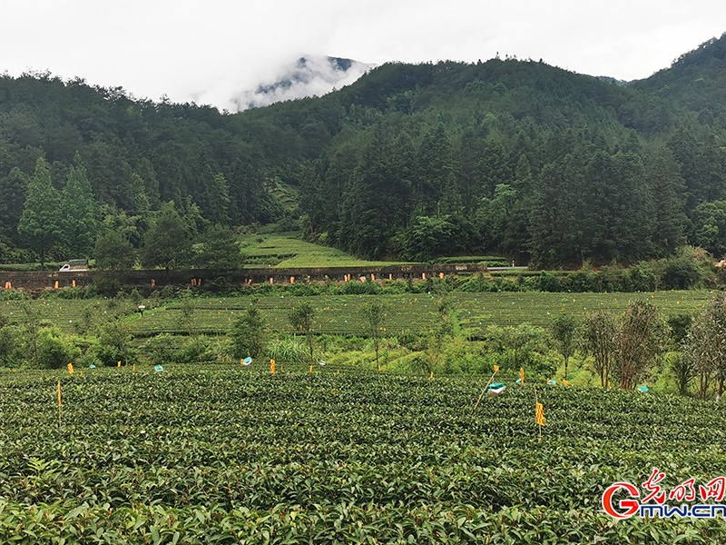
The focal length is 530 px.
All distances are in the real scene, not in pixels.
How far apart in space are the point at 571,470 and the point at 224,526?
583 centimetres

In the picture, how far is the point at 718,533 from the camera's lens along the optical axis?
618 centimetres

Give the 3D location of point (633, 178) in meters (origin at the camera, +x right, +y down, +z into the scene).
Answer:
(34.51, -11.97, 67.87)

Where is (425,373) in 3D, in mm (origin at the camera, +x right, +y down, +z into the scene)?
(3023, 4939, 25731)

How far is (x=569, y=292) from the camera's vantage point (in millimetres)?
54117

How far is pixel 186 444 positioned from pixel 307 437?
2.79m

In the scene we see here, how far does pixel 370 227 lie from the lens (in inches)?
2982

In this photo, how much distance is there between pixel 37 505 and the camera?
7196 millimetres

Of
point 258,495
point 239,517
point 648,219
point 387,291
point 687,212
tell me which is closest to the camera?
point 239,517

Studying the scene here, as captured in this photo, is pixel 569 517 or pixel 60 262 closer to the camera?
pixel 569 517

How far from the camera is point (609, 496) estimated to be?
20.8 ft

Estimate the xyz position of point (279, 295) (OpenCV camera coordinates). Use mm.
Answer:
(-8749, 2440, 55127)

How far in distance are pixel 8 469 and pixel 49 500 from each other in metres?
1.85

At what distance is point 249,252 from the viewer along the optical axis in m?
78.6

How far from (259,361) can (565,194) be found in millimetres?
52749

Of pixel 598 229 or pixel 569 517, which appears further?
pixel 598 229

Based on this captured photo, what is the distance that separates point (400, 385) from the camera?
18957 mm

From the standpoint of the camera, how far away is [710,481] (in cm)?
837

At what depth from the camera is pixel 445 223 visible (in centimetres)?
6895

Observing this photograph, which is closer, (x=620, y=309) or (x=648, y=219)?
(x=620, y=309)

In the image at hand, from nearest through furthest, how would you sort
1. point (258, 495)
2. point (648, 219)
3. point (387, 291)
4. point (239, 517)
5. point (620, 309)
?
point (239, 517), point (258, 495), point (620, 309), point (387, 291), point (648, 219)

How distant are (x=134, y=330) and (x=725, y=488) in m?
36.9

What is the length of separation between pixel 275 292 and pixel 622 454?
1898 inches
